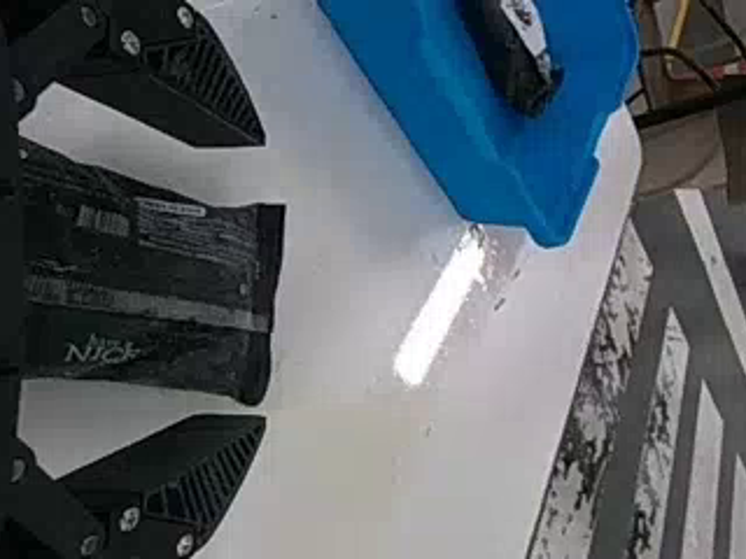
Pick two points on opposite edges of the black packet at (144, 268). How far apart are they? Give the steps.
Real size ≈ 7.4 cm
Edges: (130, 382), (155, 188)
Size in the image = √((155 - 130)² + (382 - 188)²) = 196 px
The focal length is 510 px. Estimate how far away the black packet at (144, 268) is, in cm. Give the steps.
Distance from the camera = focal length × real size / size in the image = 510 × 7.4 / 196 = 19.3 cm
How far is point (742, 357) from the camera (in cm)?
441.7
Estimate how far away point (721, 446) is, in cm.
355.2
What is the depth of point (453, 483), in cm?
33.5
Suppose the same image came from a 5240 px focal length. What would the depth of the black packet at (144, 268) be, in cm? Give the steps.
Distance from the camera = focal length × real size / size in the image = 5240 × 7.4 / 196 = 197.8 cm
